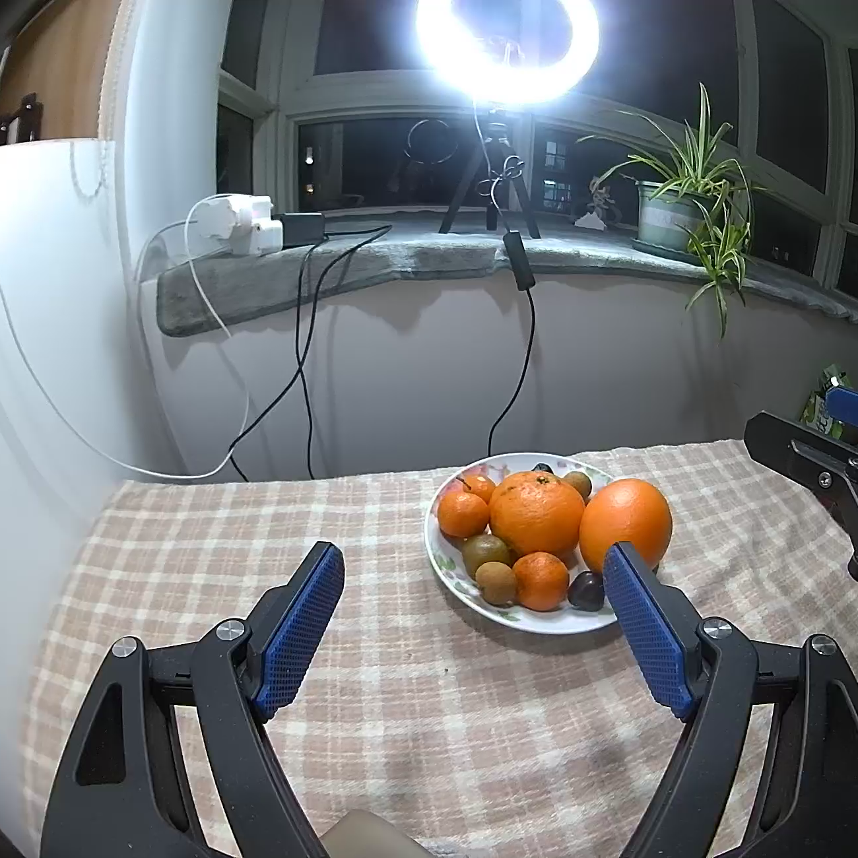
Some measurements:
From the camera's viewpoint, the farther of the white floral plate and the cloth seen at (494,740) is the white floral plate.
